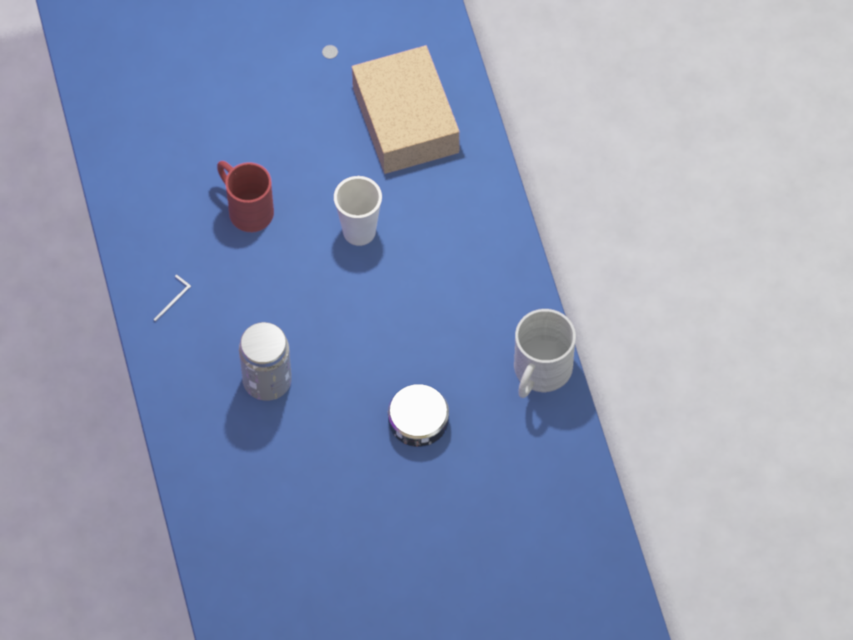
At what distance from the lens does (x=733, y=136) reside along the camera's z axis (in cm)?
528.0

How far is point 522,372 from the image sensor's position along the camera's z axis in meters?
4.287

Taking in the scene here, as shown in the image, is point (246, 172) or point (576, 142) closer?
point (246, 172)

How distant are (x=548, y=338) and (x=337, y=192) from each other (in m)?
0.365

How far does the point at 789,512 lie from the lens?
4958 millimetres

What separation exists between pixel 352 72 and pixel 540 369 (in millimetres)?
564

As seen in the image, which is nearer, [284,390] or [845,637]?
[284,390]

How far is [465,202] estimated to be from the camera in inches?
175.30

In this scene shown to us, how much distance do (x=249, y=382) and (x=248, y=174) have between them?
0.328 m

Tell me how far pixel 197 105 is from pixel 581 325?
0.899 m

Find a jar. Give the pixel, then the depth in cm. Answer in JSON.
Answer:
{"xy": [265, 362], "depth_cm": 420.3}

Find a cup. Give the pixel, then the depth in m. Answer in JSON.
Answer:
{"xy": [358, 208], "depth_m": 4.418}

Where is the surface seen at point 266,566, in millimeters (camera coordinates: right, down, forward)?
(-220, 338, 4194)

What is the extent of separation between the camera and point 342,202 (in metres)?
4.382

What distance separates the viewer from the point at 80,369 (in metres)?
5.078

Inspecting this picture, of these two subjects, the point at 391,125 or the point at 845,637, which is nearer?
the point at 391,125

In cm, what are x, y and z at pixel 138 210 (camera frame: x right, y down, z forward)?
(-41.9, -15.9, 444.8)

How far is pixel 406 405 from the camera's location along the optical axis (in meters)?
4.265

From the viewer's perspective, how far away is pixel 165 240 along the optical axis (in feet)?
14.519
